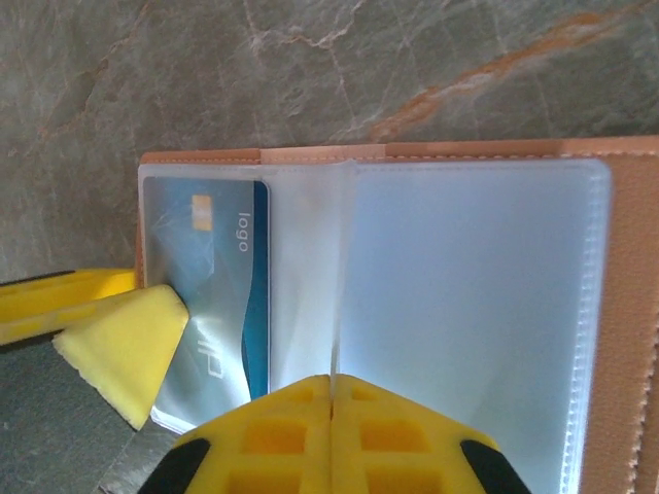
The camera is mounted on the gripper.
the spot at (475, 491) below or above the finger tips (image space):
below
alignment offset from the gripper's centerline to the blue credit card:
left by 1.6 inches and up by 0.9 inches
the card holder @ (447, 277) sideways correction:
right by 1.0 inches
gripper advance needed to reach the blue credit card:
1.8 inches
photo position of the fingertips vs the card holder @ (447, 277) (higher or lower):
lower
